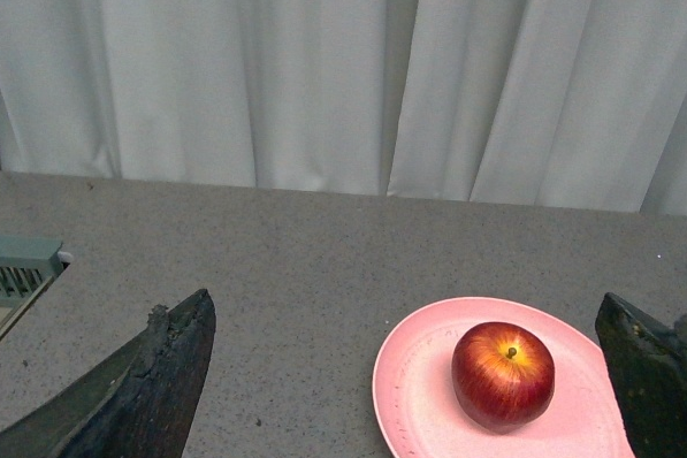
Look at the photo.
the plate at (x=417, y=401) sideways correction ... 4cm right
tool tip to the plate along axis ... 18cm
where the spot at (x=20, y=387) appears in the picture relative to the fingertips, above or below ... below
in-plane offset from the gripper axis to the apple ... 10cm right / 20cm down
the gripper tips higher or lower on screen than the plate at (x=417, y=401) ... higher
